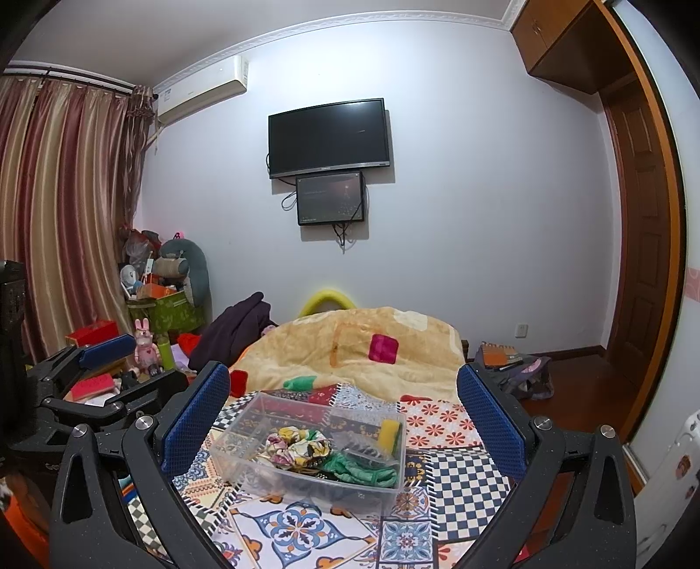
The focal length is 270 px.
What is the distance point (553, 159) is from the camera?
1191mm

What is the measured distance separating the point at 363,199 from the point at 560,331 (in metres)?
1.629

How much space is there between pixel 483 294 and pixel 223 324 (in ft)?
4.697

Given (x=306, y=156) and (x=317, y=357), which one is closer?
(x=317, y=357)

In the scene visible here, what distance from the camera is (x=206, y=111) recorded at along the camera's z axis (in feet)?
5.076

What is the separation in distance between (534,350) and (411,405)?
4.887 feet

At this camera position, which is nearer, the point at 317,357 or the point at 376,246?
the point at 317,357

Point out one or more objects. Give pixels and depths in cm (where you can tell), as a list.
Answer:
- yellow sponge [389,430]: 35.9 cm
- green cloth [362,471]: 27.8 cm
- floor [576,383]
- crumpled beige blanket [350,345]: 80.8 cm
- clear plastic bin [245,468]
- floral scrunchie [297,446]: 31.3 cm

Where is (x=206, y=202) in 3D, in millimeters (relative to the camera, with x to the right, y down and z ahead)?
(-966, -625, 1697)

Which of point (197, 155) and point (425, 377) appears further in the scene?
point (197, 155)

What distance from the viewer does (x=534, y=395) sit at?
3.694 ft

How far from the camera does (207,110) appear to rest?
1543mm

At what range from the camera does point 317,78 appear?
53.80 inches

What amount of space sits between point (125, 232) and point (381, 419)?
2273 millimetres

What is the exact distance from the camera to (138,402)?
3.85 inches

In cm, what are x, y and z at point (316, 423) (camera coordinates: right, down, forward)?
(-4.3, 23.2, 43.1)

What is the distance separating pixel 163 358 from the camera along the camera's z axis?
1.003m

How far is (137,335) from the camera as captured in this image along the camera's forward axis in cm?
96.5
